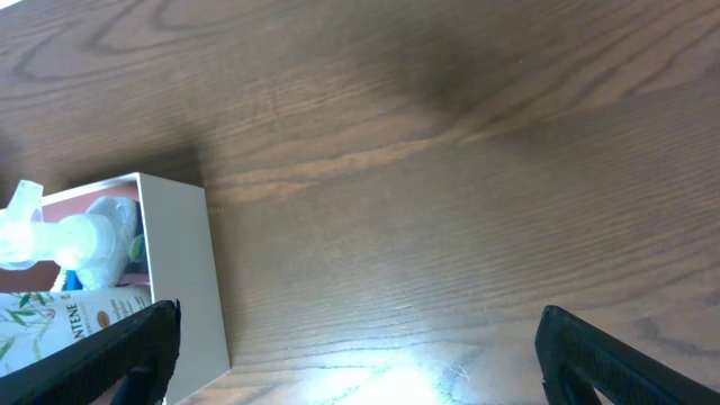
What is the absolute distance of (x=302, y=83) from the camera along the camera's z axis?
376 mm

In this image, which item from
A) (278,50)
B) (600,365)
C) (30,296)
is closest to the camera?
(600,365)

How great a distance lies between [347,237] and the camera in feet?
1.14

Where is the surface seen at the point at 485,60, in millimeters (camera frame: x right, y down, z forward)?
(121, -132, 340)

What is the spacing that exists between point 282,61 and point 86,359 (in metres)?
0.37

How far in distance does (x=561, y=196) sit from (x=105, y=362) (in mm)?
334

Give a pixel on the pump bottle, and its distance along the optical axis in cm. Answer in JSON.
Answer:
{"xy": [56, 235], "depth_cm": 23.9}

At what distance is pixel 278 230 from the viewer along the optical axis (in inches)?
14.32

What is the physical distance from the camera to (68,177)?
42.6 centimetres

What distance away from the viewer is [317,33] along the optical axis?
379mm

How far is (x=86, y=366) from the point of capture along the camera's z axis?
0.207 feet

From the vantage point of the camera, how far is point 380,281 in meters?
0.34

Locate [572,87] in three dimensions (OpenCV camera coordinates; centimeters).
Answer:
(19.1, -10.1, 32.1)

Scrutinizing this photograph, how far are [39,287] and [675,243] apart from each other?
0.59 metres

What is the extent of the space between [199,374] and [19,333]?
13.7 cm

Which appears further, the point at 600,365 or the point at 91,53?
the point at 91,53

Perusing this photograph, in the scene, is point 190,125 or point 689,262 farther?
point 190,125

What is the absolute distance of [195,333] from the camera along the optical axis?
0.31 m
